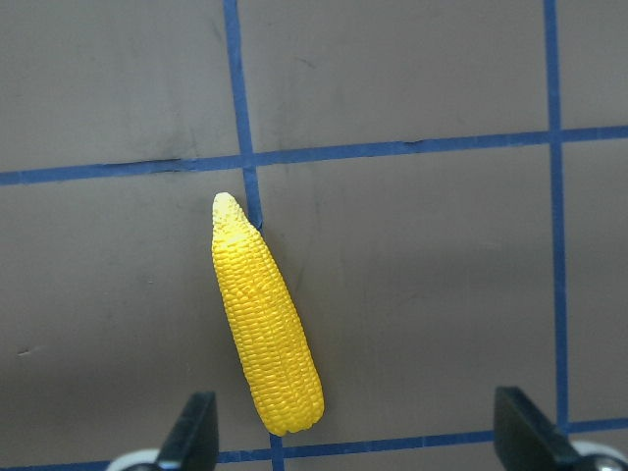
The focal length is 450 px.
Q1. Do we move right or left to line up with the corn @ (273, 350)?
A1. left

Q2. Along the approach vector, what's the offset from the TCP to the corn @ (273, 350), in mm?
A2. approximately 157 mm

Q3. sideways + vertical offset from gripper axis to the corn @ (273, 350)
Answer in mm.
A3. left: 43 mm, down: 39 mm

